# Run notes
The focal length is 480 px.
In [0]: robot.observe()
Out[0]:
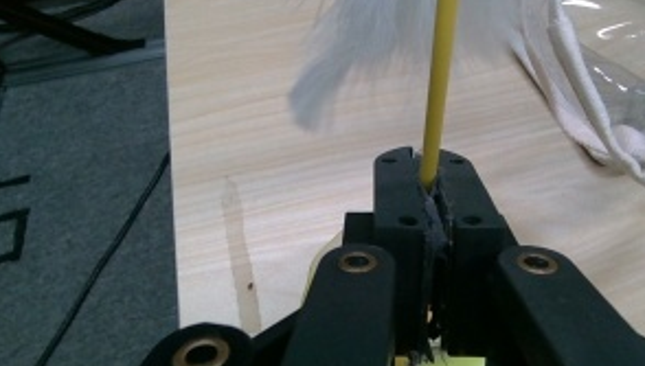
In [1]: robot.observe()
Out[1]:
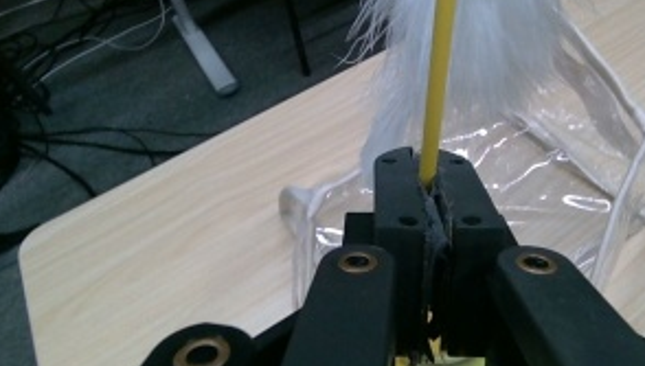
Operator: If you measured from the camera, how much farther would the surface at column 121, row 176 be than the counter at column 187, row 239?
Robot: 96.1 cm
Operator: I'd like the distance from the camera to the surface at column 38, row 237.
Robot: 48.6 cm
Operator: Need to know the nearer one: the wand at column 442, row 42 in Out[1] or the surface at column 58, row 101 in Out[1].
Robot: the wand at column 442, row 42 in Out[1]
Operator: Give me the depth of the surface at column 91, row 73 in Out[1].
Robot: 173.6 cm
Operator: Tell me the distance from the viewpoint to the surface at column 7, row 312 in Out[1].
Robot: 119.8 cm
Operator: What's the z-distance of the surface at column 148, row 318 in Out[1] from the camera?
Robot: 41.1 cm
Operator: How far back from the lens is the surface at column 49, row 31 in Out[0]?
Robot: 120.8 cm
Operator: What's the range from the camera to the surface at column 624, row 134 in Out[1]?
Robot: 25.2 cm
